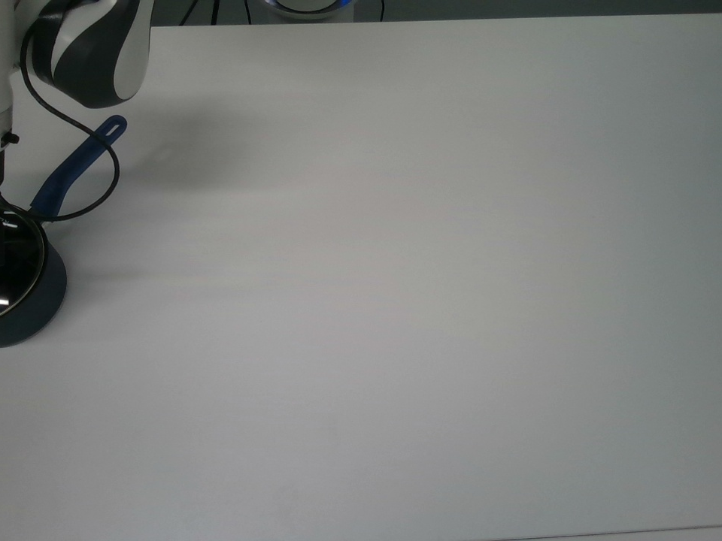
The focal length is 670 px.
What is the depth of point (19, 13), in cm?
63.6
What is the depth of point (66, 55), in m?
0.64
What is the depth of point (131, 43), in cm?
65.6
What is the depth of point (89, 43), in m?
0.64
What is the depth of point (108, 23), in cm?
64.0
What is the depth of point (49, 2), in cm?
63.9
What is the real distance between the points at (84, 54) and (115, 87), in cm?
4.0
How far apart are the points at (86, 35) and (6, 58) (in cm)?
7.4
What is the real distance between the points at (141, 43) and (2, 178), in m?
0.21
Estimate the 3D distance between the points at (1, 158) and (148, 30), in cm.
20.1
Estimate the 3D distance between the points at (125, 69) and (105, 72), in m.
0.02
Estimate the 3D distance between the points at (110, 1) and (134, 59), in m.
0.06
